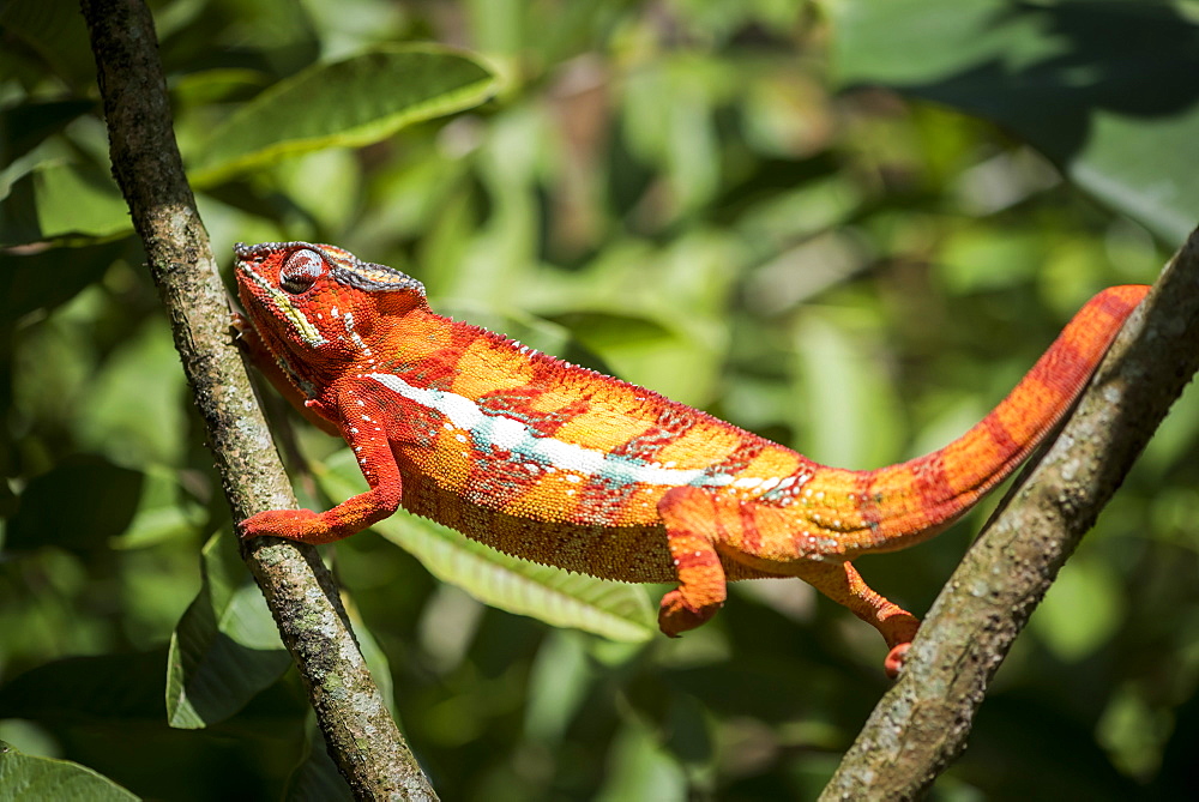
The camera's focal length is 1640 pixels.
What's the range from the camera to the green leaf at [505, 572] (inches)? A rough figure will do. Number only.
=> 19
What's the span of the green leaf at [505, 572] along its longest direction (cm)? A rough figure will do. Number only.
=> 11
